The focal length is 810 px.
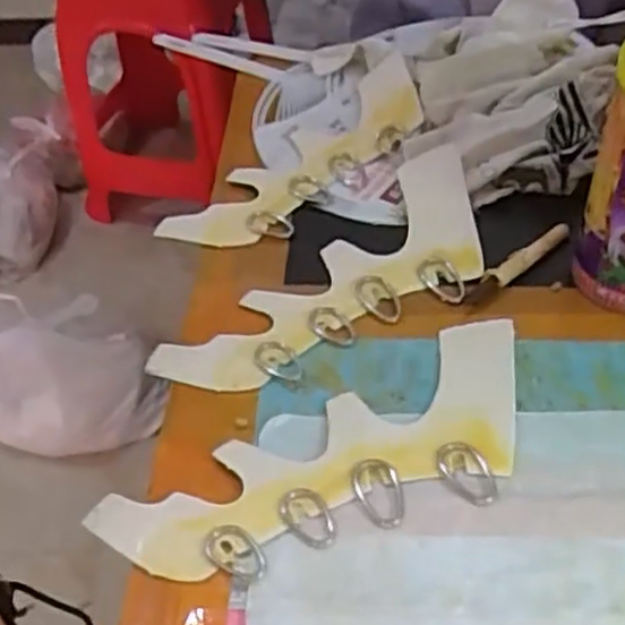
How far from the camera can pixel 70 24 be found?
62.43 inches

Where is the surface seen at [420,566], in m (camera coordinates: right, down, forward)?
(0.045, 0.107, 0.326)

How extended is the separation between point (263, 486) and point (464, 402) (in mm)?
106

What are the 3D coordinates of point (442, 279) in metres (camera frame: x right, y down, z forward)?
(0.074, -0.017, 0.456)

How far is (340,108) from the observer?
1.941 feet

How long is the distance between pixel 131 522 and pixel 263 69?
39.8 cm

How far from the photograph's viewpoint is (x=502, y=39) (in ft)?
1.720

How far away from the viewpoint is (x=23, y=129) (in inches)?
70.62

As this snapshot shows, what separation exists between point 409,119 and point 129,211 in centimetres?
127.4

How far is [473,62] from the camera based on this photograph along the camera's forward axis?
517 millimetres

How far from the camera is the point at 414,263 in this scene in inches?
18.21

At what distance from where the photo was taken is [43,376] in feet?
3.994

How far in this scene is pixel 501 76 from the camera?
0.519 metres

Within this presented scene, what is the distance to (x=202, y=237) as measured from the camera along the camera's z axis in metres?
0.492

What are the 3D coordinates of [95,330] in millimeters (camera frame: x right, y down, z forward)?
(-355, 36, 1349)
